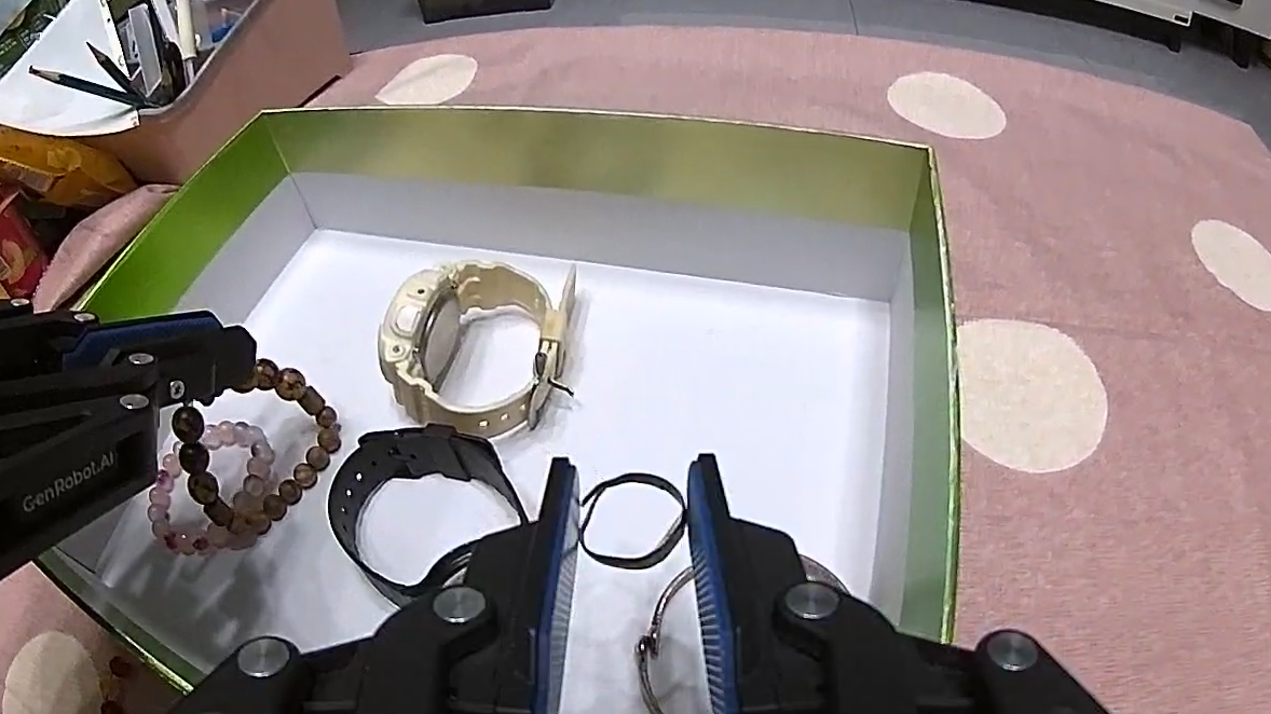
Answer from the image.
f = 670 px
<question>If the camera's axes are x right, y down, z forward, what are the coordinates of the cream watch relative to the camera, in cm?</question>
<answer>(-6.9, 0.3, 21.2)</answer>
